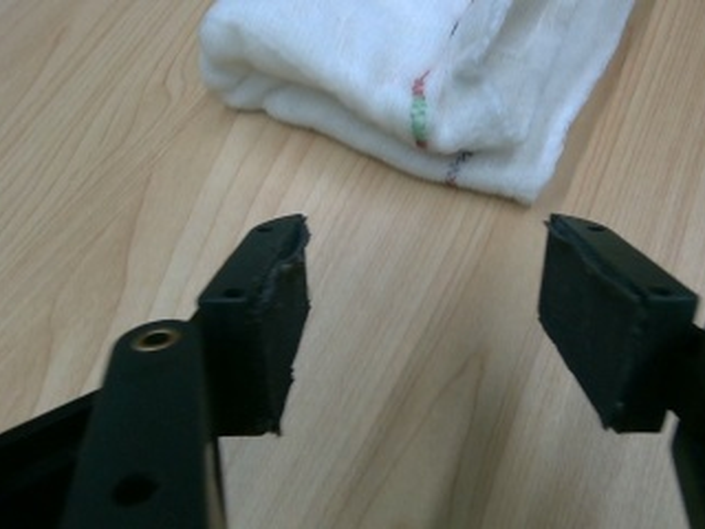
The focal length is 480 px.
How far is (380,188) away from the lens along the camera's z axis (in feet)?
0.532

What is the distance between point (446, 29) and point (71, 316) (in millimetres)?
153

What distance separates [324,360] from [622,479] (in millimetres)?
84

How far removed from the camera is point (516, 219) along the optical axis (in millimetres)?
148

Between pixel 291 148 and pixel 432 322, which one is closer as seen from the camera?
pixel 432 322

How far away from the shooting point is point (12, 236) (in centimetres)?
18.4

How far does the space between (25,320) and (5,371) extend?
0.017 meters

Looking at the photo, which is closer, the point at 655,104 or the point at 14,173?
the point at 655,104

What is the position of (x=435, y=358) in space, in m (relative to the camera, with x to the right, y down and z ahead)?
(0.024, 0.027, 0.134)

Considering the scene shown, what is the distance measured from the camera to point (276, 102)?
0.180 meters

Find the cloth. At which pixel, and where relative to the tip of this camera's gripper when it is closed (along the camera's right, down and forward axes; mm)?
(369, 67), offset (-9, -58, 45)

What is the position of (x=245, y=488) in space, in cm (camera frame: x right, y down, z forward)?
(-2.8, 6.0, 13.0)

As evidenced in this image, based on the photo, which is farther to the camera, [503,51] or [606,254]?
[503,51]

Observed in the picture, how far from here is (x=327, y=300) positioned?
0.148 m

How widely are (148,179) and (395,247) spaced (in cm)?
9.8

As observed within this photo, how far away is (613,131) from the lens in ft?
0.506

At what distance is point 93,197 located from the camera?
7.27 inches

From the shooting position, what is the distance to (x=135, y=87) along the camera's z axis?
207 mm
